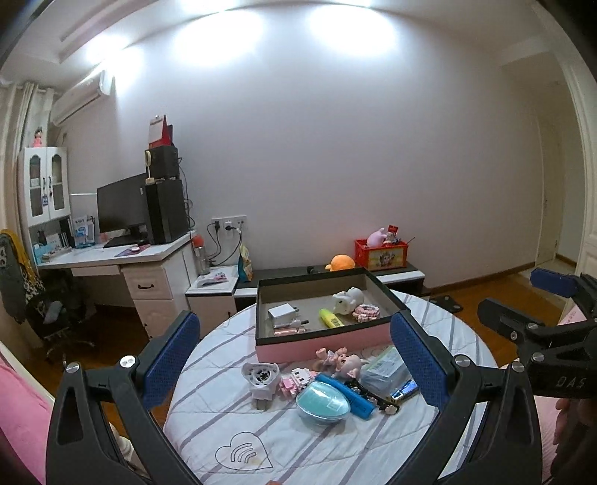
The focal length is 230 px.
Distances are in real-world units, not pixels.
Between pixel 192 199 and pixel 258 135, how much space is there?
62.2 centimetres

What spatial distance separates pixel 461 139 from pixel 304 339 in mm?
2044

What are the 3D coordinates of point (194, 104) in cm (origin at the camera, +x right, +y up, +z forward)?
(-69.2, 99.2, 128.6)

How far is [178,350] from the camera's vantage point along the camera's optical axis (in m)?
0.084

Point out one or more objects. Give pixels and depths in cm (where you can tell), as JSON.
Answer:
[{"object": "pig doll", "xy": [341, 361], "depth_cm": 31.7}, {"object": "white charger", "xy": [281, 312], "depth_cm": 47.3}, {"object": "teal egg-shaped case", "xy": [323, 403], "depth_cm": 23.9}, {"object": "round table", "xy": [336, 448]}, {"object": "monitor", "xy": [123, 213], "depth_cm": 129.8}, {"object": "yellow marker", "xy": [330, 318], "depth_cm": 44.3}]

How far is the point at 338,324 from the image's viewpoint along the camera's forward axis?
0.424 meters

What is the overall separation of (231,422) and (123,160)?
190.5cm

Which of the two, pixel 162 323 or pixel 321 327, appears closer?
pixel 321 327

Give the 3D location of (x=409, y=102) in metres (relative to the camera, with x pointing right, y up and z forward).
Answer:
(0.886, 1.087, 1.327)

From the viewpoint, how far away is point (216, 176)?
4.707 ft

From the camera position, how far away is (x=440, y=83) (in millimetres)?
1264

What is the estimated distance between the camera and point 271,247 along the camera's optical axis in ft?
5.178

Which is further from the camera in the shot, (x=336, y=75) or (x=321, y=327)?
(x=336, y=75)

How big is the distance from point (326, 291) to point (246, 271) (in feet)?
3.036

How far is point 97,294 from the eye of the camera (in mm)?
1679

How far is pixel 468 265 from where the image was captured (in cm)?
169.8

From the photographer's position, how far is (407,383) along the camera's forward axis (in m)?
0.260

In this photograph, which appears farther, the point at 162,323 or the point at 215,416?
the point at 162,323
